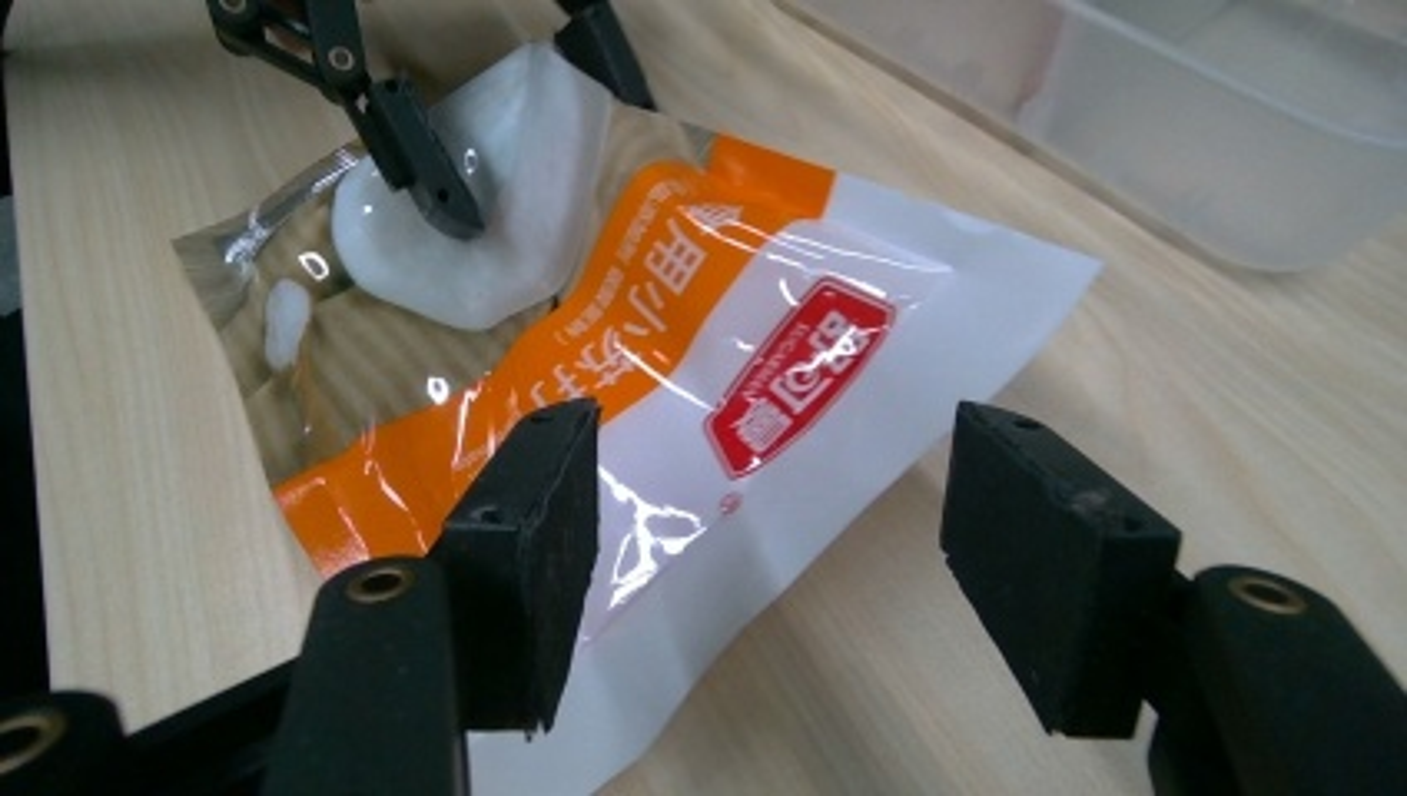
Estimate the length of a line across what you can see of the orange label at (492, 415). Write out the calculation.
Physical span ≈ 13.6 cm
Edges: (318, 567), (786, 160)
Apparent span = sqrt((786 - 318)^2 + (567 - 160)^2) = 620 px
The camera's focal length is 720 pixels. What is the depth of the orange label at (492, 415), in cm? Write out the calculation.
Distance from the camera = focal length * physical span / apparent span = 720 * 13.6 / 620 = 15.8 cm
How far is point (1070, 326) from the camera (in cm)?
18.7
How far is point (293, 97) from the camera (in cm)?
27.0
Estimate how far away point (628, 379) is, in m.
0.169
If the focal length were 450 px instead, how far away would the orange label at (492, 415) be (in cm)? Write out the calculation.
Distance from the camera = focal length * physical span / apparent span = 450 * 13.6 / 620 = 9.9 cm
